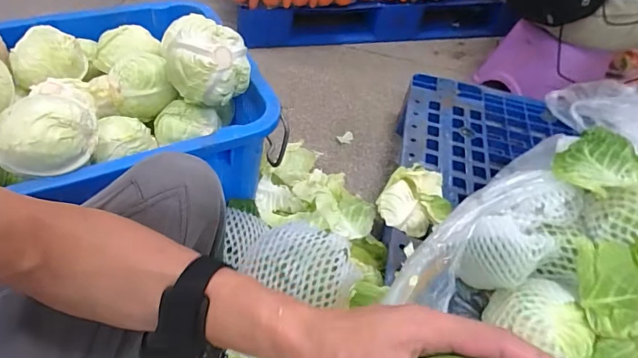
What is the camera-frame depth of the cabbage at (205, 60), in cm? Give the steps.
Edge pixels: (202, 16), (202, 106)
Real size parallel to the image plane: about 14.9 cm
Apparent size = 106 - 16 = 90 px
Focal length: about 410 px
Depth = focal length * real size / apparent size = 410 * 14.9 / 90 = 67.9 cm
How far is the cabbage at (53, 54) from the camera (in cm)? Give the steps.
Edge pixels: (8, 60), (88, 60)
Real size parallel to the image plane: about 14.4 cm
Apparent size = 88 - 8 = 80 px
Depth = focal length * real size / apparent size = 410 * 14.4 / 80 = 73.8 cm
